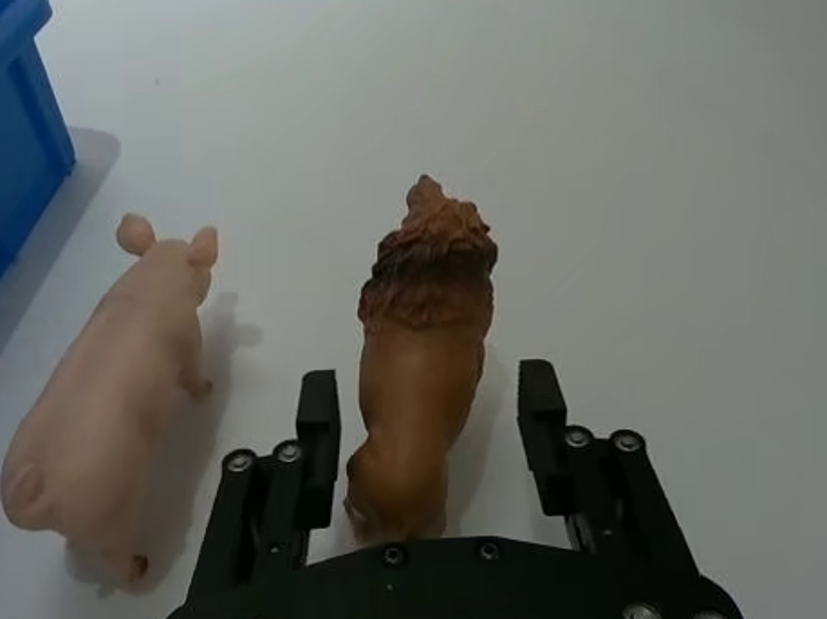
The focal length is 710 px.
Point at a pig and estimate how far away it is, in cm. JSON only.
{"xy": [80, 453], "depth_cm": 14.9}
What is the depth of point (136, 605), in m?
0.173
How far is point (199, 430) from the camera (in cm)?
20.8
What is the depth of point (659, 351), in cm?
23.4
